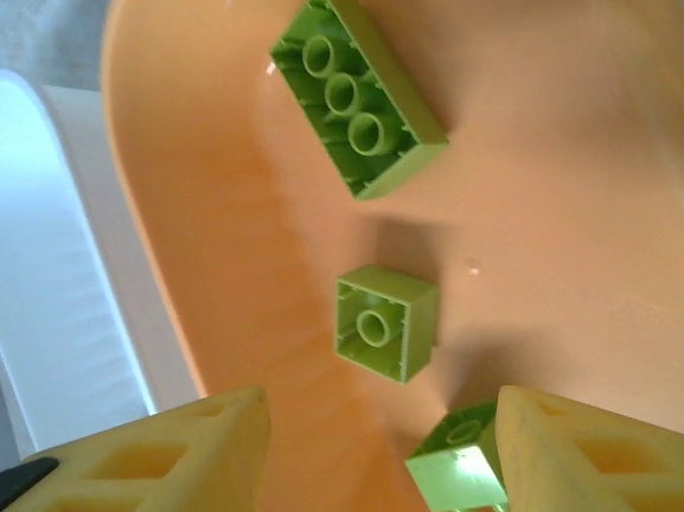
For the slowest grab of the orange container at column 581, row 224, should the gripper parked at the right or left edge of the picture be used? Left
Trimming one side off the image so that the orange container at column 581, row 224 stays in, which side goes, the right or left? Left
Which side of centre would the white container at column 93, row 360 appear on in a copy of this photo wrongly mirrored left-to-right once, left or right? Right
